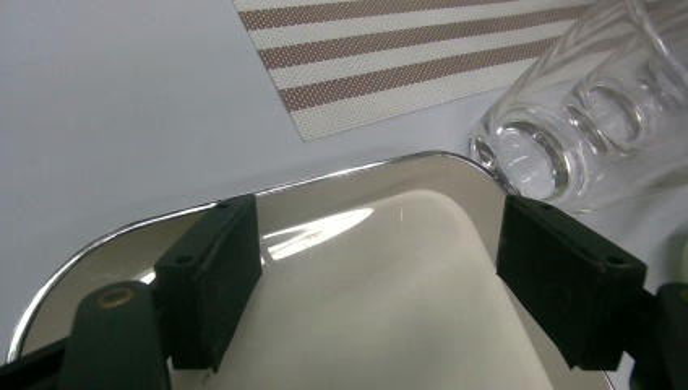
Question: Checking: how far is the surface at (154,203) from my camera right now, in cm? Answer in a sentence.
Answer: The distance from the camera to the surface at (154,203) is 11.7 centimetres.

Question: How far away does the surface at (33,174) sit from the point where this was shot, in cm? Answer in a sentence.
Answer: The distance between the lens and the surface at (33,174) is 10.9 centimetres.

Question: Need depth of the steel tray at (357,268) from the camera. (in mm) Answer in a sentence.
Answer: The range from the camera to the steel tray at (357,268) is 127 millimetres.

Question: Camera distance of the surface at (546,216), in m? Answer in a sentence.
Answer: In camera coordinates, the surface at (546,216) has a depth of 0.084 metres.

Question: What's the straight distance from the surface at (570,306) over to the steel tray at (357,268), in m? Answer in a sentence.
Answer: The surface at (570,306) and the steel tray at (357,268) sit about 0.069 metres from each other.

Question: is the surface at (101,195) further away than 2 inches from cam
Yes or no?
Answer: yes

